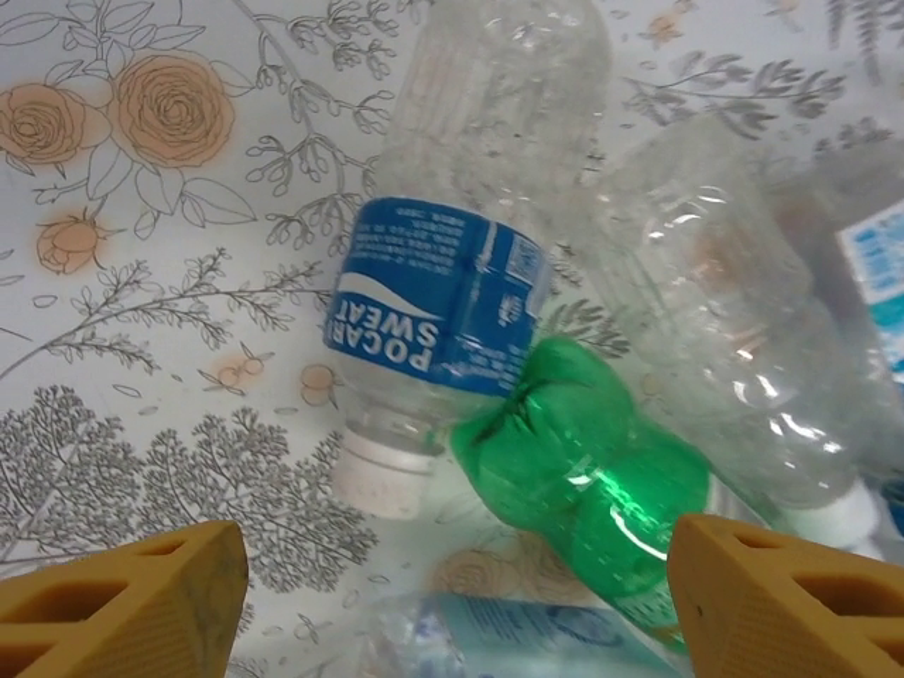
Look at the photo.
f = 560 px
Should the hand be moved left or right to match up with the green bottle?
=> right
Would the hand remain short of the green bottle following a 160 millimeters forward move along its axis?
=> no
